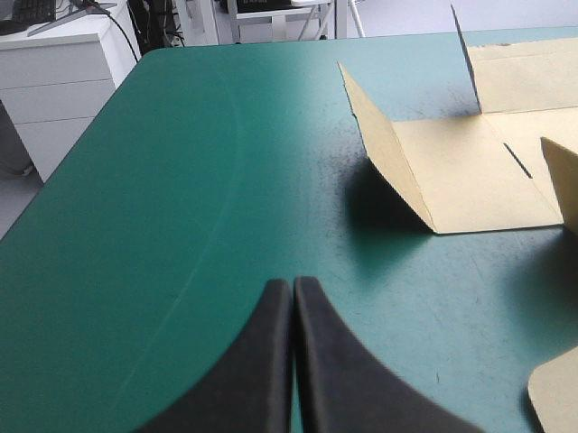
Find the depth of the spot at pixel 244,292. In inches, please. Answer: 13.4 in.
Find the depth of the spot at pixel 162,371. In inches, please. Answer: 11.6 in.
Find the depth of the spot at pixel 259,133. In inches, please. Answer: 20.3 in.
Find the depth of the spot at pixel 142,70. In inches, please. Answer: 26.5 in.
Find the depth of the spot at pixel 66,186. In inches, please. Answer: 18.1 in.
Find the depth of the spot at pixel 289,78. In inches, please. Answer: 24.6 in.
